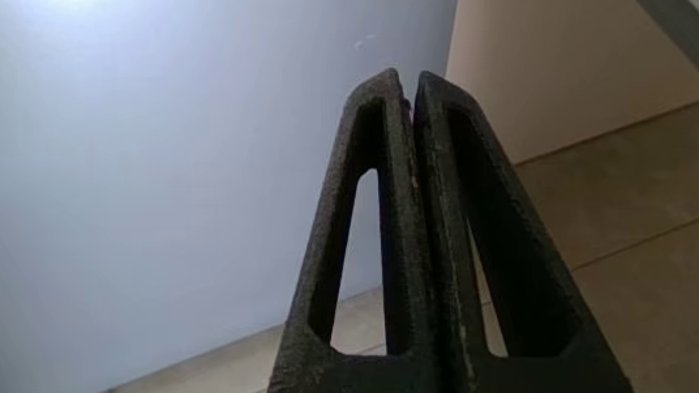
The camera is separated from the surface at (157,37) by 76.6cm.
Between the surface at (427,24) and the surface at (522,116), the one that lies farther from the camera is the surface at (522,116).
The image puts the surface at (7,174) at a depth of 80.5cm.
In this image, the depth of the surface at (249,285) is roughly 110.6cm.
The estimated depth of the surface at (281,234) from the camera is 105.5cm.
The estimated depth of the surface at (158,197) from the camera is 91.8cm.
